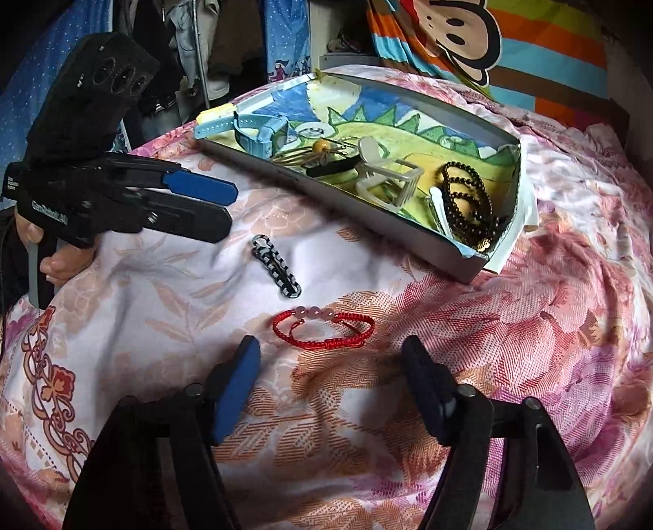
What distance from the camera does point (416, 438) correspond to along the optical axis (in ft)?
0.266

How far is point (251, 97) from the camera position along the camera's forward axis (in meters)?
0.290

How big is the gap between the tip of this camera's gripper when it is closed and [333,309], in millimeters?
36

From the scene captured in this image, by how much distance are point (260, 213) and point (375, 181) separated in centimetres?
9.4

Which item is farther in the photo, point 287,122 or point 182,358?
point 287,122

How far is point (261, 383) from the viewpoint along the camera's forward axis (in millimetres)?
105

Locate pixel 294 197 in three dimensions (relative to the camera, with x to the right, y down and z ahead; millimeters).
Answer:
(-28, -66, 206)

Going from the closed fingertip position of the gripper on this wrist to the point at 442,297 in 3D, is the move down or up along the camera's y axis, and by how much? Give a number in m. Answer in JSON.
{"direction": "up", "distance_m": 0.022}

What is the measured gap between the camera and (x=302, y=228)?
0.640 feet

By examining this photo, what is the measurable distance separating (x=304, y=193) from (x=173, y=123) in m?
1.359

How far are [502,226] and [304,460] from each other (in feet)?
0.621

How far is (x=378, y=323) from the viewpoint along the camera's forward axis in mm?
154

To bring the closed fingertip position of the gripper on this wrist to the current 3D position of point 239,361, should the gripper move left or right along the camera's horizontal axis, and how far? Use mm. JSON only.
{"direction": "left", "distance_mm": 36}

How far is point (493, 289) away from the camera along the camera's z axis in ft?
0.442

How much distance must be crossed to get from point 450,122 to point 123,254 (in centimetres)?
41.6

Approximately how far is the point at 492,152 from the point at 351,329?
27.2 cm

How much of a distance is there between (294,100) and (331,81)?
8.1 cm

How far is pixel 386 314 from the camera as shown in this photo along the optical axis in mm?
160

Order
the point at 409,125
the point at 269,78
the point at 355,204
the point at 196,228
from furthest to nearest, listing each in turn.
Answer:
1. the point at 269,78
2. the point at 409,125
3. the point at 355,204
4. the point at 196,228

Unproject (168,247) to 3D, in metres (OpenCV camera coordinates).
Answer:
(-0.135, -0.023, 0.181)

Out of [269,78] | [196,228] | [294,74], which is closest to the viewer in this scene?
[196,228]

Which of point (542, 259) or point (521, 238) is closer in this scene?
point (542, 259)

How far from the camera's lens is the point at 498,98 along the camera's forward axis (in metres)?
0.854

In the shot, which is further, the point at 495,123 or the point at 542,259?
the point at 495,123

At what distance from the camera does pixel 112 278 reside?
0.427 feet

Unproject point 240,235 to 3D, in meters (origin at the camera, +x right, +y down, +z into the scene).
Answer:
(-0.069, -0.031, 0.188)

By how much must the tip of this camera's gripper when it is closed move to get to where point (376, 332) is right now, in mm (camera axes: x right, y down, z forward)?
(28, -2, 17)
